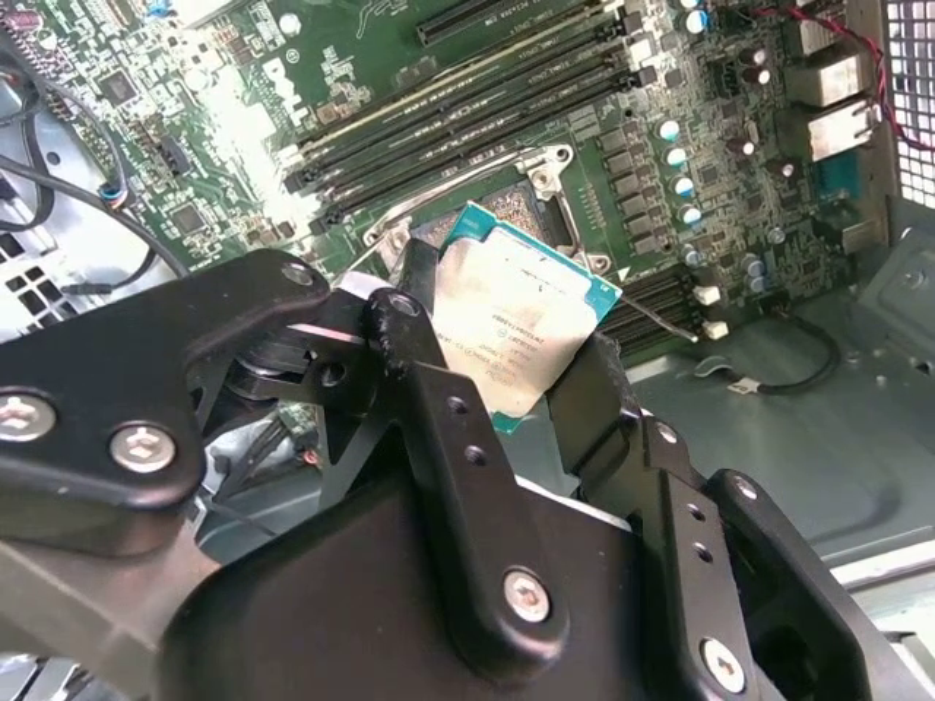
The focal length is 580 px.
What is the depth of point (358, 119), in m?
0.246
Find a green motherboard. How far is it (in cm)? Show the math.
Pixel: (323, 130)
Edge pixels: (129, 162), (852, 162)
Size in pixels = 852 - 129 = 723 px
Actual size ≈ 31.9 cm
Depth = focal length * actual size / size in pixels = 580 * 31.9 / 723 = 25.6 cm
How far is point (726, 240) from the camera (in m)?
0.278
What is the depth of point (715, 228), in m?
0.274
